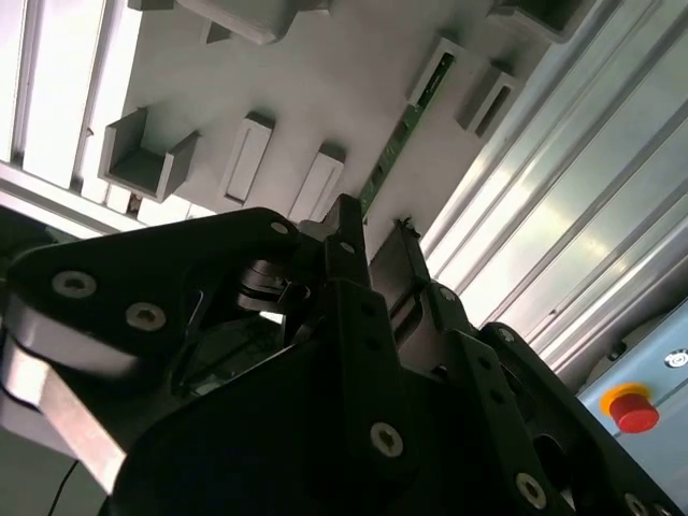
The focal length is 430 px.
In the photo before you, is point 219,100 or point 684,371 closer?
point 219,100

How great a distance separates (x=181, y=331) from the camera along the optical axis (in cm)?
6.9

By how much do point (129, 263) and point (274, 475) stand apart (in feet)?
0.148

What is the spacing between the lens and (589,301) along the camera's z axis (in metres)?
0.324

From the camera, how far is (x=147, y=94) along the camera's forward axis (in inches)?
9.92

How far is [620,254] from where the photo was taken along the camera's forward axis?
0.302 m

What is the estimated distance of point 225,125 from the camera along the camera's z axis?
10.18 inches

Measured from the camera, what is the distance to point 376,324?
3.44 inches

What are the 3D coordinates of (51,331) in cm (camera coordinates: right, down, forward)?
(-4.3, 1.1, 6.2)

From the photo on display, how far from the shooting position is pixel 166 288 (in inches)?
2.98

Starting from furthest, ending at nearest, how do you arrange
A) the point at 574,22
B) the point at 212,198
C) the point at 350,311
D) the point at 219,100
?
the point at 212,198
the point at 219,100
the point at 574,22
the point at 350,311

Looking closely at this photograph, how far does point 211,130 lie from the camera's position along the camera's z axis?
26.1 cm

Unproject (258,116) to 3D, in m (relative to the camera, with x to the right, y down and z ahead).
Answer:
(-0.050, -0.082, 0.251)

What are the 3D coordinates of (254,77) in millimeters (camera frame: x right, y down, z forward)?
(-51, -102, 243)

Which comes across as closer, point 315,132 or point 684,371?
point 315,132

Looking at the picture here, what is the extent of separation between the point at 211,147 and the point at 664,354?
1.114 ft

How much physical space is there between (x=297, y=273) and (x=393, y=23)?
0.596 feet

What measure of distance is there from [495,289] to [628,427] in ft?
0.447

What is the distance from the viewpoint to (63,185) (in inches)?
11.49

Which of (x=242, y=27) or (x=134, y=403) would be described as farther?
(x=242, y=27)

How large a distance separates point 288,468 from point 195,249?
4.8cm

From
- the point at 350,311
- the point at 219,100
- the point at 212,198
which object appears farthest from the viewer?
the point at 212,198

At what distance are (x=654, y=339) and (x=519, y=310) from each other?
89 millimetres
